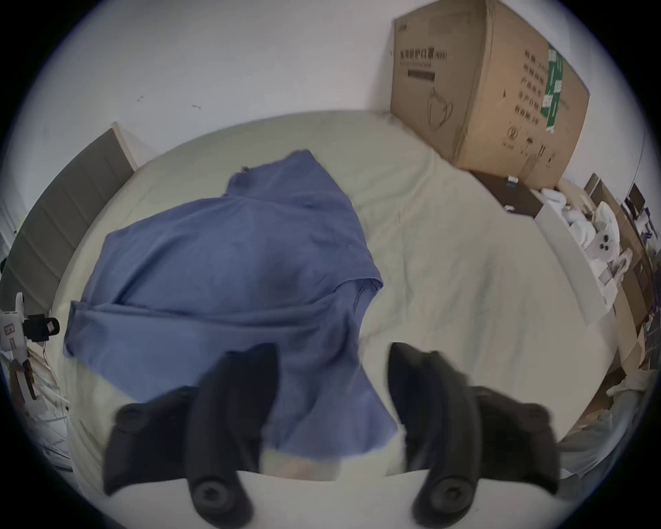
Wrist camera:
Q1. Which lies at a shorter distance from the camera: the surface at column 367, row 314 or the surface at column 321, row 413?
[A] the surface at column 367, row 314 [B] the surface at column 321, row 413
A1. B

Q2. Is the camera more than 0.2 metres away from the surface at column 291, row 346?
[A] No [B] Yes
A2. A

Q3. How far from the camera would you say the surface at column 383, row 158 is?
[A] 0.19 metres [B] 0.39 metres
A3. B

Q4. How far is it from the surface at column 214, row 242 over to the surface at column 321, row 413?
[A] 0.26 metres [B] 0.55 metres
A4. A

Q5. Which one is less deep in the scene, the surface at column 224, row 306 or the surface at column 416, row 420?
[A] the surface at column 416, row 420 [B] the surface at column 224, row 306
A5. A

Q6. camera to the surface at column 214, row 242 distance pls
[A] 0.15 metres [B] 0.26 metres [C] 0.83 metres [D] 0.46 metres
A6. B

